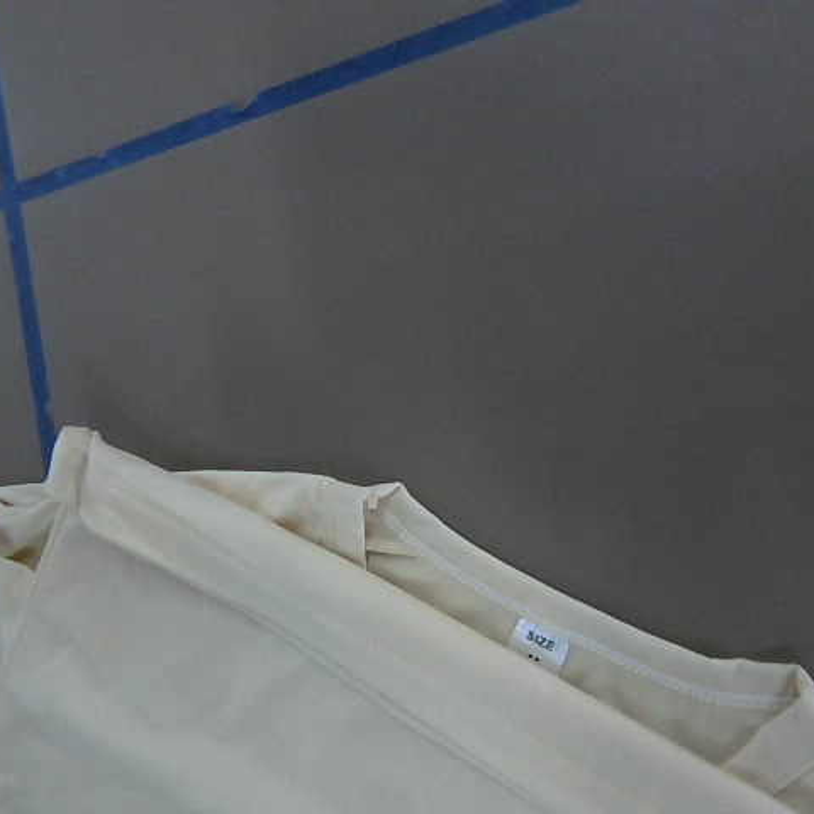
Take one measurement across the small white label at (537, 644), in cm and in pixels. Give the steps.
Real size: about 2.0 cm
Edges: (512, 631), (563, 658)
Size in pixels = sqrt((563 - 512)^2 + (658 - 631)^2) = 58 px
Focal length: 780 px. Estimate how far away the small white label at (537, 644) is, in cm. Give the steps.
Distance from the camera = focal length * real size / size in pixels = 780 * 2.0 / 58 = 26.9 cm
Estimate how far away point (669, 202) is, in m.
0.273
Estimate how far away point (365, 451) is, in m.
0.311
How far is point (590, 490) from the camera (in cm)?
28.3
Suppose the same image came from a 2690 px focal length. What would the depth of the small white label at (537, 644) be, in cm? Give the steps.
Distance from the camera = focal length * real size / size in pixels = 2690 * 2.0 / 58 = 92.8 cm
